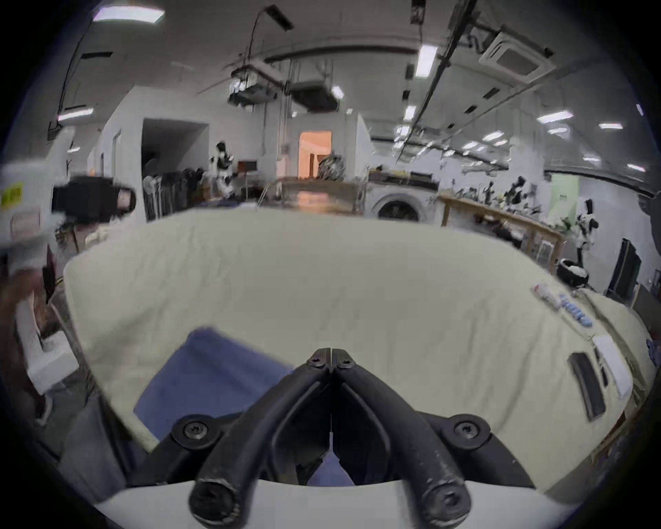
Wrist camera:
Query: Along the viewing direction, how far away is the surface at (255, 125) in metres?
Result: 5.03
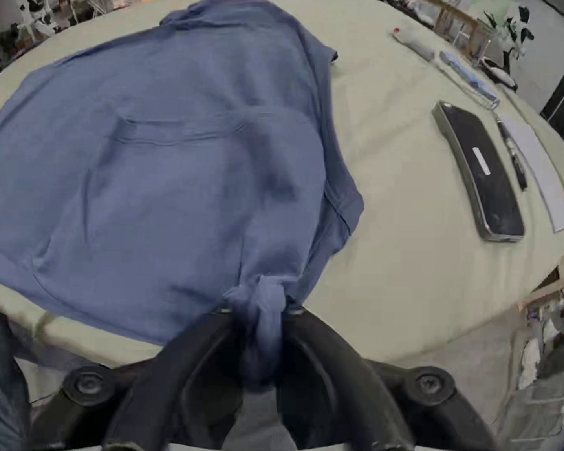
Query: Along the viewing direction, how far away is the surface at (348, 21) in metres?
Result: 0.32
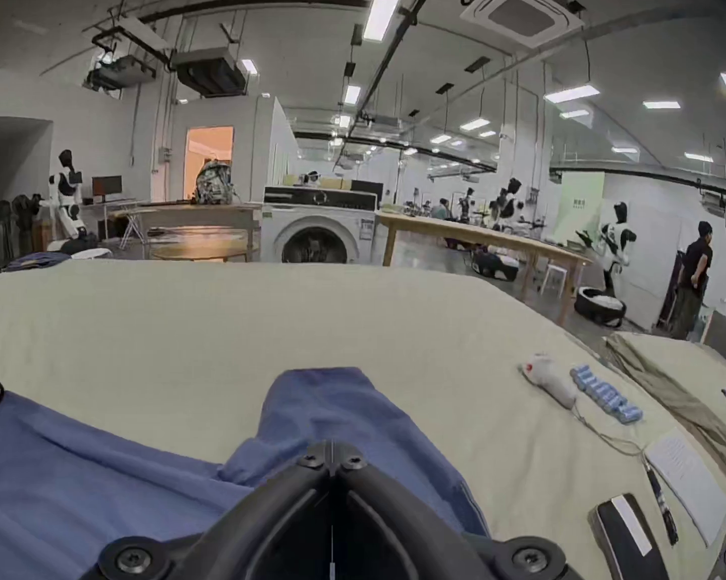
Query: Along the viewing direction, how far away is the surface at (460, 341) in metres?
Result: 0.54
